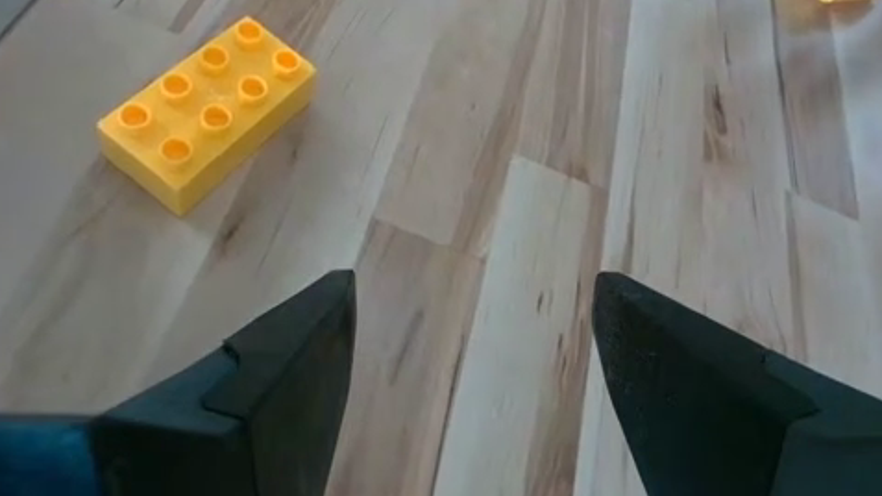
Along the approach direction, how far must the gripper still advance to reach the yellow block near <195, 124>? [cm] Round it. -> 8
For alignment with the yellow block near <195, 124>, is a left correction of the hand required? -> Yes
